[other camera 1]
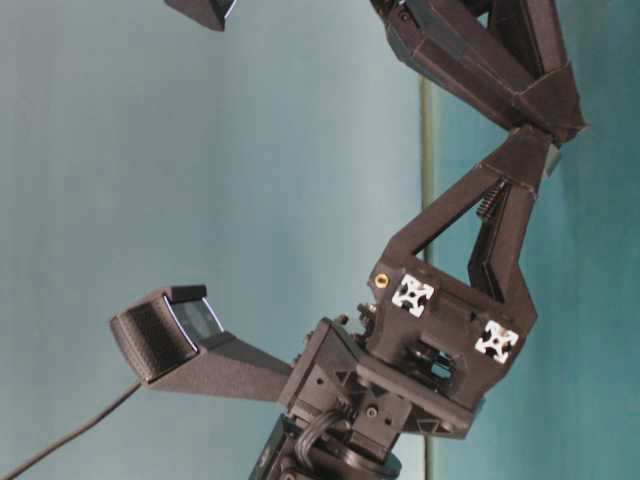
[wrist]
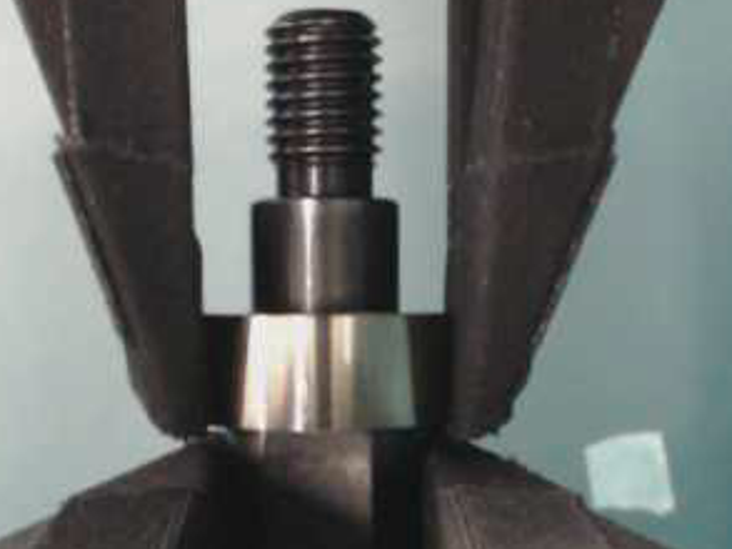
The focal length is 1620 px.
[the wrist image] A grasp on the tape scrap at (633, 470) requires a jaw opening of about 1.2 cm.
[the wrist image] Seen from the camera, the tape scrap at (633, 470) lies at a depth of 23.4 cm.
